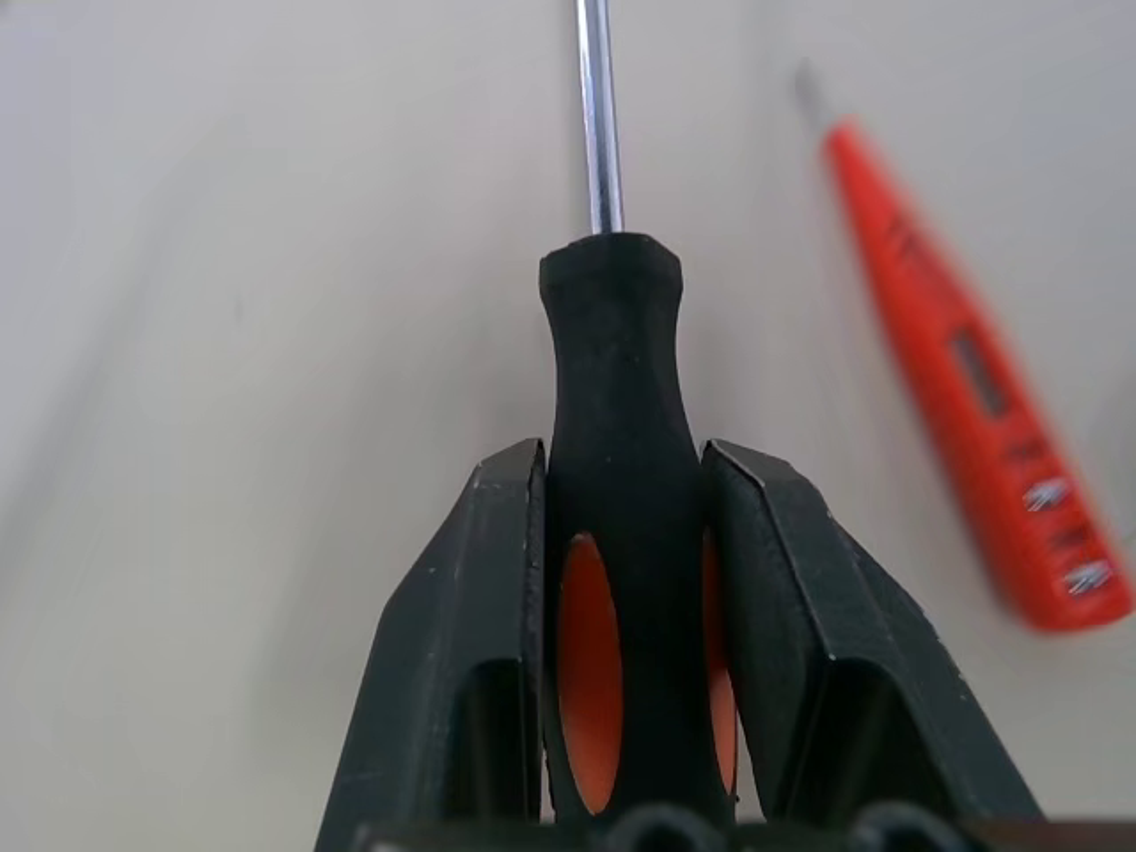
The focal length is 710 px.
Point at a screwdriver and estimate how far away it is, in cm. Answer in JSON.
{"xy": [1051, 554], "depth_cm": 10.6}
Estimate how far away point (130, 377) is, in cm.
11.9
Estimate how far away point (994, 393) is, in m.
0.114
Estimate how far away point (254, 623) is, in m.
0.105
